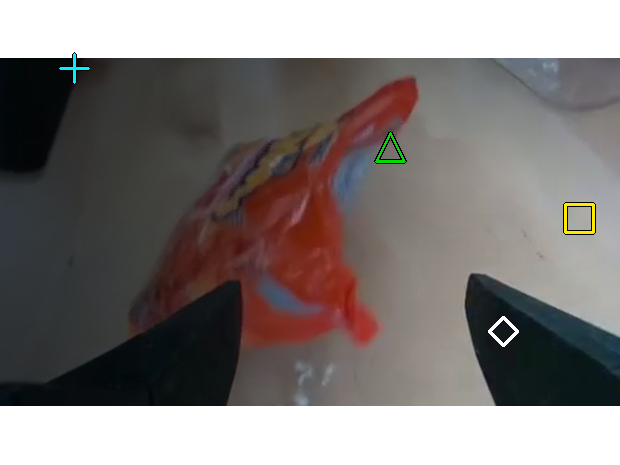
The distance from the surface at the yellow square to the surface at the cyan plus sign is 0.251 meters.
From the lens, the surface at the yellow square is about 0.232 meters away.
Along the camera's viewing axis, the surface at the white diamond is 0.088 meters out.
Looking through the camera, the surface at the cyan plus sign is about 0.076 meters away.
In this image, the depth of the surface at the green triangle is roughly 0.277 meters.
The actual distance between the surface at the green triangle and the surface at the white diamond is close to 0.205 meters.
